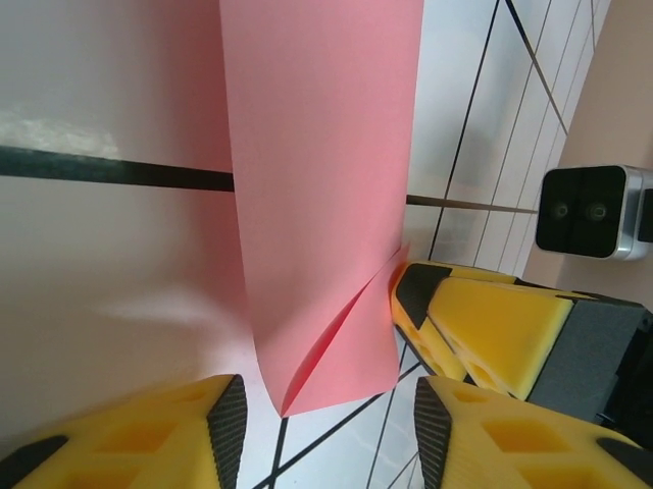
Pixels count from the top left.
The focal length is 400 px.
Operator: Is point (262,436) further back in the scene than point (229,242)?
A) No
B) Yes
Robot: B
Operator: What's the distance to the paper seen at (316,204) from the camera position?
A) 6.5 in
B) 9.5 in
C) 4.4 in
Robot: C
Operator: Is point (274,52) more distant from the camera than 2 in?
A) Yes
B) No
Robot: A
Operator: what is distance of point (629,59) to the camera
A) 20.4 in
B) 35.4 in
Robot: A
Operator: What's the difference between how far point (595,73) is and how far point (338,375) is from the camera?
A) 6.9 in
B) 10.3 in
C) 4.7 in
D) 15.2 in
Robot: D
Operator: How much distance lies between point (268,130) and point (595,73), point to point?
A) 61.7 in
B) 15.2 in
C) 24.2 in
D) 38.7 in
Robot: C
